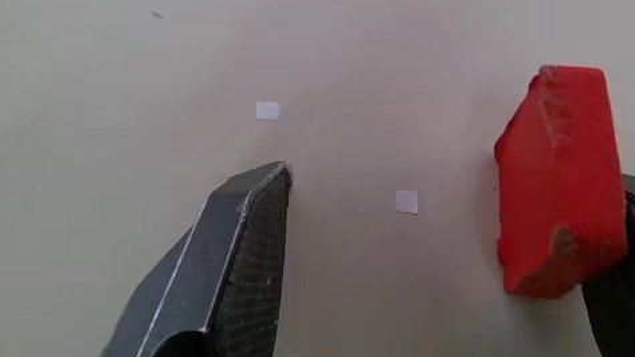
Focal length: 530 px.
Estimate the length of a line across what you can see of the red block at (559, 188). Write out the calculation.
Actual size ≈ 3.8 cm
Endpoints: (555, 64), (564, 294)
Apparent size = √((564 - 555)² + (294 - 64)²) = 230 px
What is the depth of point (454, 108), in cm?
11.6
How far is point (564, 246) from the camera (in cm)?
7.3
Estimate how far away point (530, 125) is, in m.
0.089
